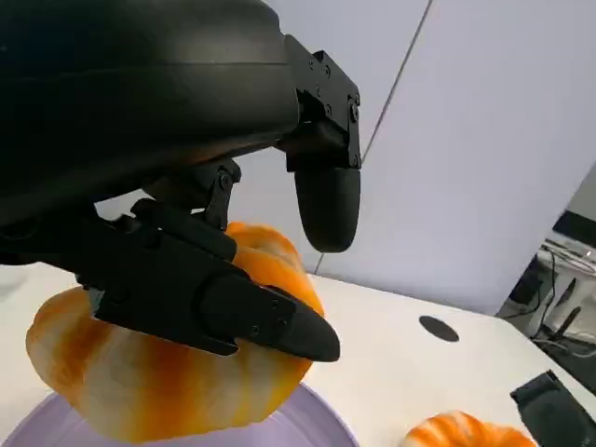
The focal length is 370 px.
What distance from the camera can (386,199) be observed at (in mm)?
515

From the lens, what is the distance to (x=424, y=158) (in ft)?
1.63

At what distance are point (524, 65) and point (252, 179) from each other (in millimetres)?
379

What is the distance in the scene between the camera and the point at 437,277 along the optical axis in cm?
58.2

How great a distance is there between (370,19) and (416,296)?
1.341 feet

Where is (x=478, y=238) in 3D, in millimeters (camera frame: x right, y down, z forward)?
(270, 22, 563)

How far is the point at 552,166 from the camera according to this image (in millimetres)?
533

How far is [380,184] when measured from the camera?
1.657 feet

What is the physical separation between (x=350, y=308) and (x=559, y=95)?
0.40 m

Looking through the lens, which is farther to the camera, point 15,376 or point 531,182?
point 531,182

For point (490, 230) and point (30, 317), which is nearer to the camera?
point (30, 317)

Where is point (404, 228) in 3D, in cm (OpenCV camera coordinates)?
(14.9, 0.5, 53.9)

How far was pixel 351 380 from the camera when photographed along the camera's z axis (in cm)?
33.8

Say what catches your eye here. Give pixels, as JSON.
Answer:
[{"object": "orange-and-cream bread roll", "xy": [159, 372]}]

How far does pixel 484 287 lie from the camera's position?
603mm

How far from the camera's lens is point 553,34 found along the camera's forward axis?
45.4 cm

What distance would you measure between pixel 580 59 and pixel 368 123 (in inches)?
11.56
